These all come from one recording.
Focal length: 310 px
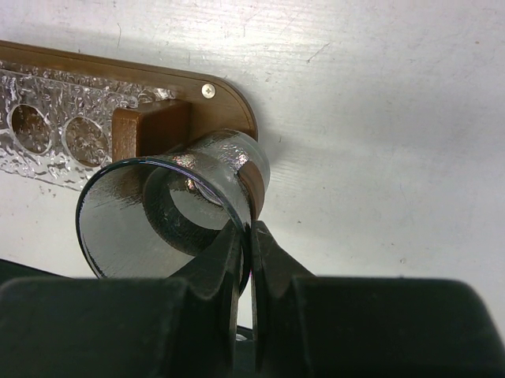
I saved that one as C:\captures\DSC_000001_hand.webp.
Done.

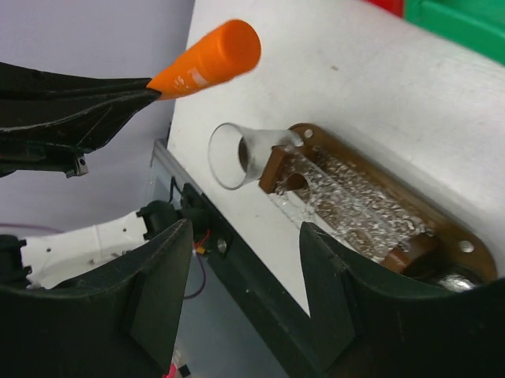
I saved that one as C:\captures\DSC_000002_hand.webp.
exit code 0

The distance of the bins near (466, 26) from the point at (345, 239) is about 217 mm.
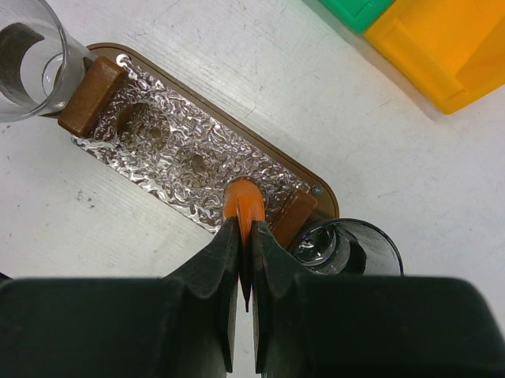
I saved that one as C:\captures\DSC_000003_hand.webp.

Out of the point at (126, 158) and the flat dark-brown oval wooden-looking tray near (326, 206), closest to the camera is the point at (126, 158).
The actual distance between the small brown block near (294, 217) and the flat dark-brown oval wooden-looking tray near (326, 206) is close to 90 mm.
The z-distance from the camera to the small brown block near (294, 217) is 233 mm.
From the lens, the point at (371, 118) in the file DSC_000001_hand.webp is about 254 mm away.
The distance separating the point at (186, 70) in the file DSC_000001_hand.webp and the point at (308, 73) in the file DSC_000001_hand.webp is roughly 99 mm.
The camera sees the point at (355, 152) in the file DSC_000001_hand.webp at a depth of 266 mm.
